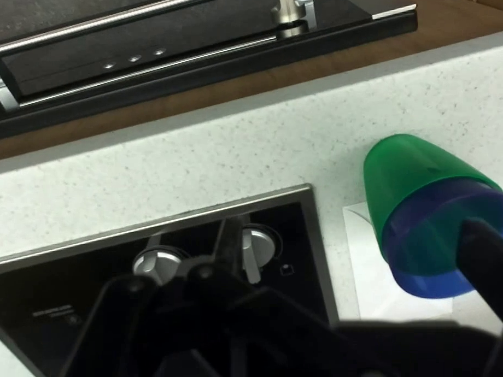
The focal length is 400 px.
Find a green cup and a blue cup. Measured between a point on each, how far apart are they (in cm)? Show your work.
Green cup: at (408, 171), depth ≈ 23.5 cm
Blue cup: at (427, 245), depth ≈ 23.0 cm
Gap in the image plane ≈ 4.3 cm
Depth gap = 23.5 − 23.0 = 0.5 cm
Straight-line distance = √(gap in the image plane² + depth gap²) = √(4.3² + 0.5²) = 4.3 cm
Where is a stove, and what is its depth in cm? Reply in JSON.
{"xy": [51, 287], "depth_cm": 33.6}
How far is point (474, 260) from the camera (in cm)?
14.6
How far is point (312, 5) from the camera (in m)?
0.453
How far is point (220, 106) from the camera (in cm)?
28.7
